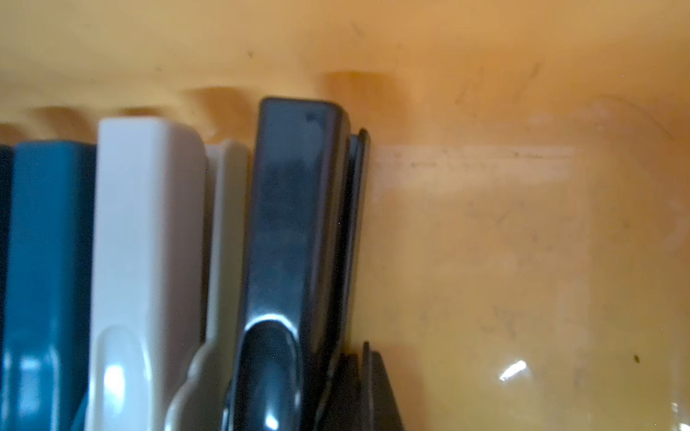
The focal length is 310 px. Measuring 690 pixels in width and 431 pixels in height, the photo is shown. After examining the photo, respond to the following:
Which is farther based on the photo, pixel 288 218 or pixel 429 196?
pixel 429 196

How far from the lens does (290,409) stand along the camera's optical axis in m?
0.074

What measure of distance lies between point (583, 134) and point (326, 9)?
8.3 centimetres

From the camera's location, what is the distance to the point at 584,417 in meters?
0.093

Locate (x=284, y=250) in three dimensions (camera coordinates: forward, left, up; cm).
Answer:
(7.8, 1.4, -0.8)

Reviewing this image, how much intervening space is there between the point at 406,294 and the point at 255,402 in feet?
0.170

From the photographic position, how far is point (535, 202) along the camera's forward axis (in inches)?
3.64

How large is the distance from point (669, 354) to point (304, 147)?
120 millimetres

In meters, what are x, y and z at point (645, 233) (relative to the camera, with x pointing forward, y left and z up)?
(0.085, -0.091, -0.005)

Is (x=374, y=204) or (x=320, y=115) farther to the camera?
(x=374, y=204)

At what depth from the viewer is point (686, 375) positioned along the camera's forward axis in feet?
0.279

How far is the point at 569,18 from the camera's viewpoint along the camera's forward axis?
0.193ft

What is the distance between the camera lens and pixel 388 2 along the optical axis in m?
0.059

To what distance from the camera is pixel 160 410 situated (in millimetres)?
86

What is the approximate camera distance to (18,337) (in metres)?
0.095

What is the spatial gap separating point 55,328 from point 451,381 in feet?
0.381

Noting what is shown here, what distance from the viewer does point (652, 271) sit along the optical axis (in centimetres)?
8.6

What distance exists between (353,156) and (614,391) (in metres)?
0.104

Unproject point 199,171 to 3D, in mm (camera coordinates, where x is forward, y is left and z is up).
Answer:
(92, 41, 12)

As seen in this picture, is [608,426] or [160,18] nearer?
[160,18]

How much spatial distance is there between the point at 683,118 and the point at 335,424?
121 millimetres
